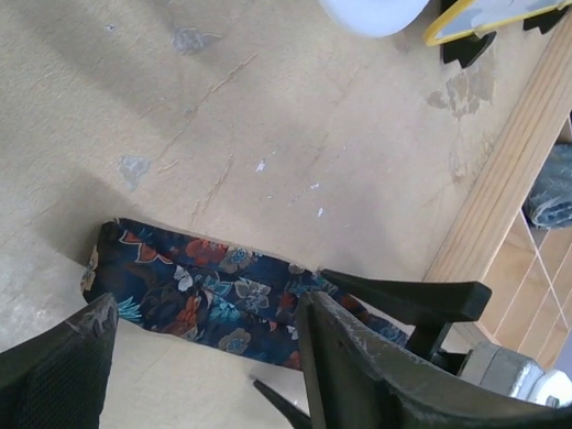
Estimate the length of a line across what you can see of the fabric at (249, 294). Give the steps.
Physical size ≈ 6.6 cm
Edges: (233, 353), (260, 255)
Apparent size = √((260 - 233)² + (353 - 255)²) = 102 px
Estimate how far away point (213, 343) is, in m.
0.294
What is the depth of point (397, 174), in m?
0.385
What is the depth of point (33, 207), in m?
0.208
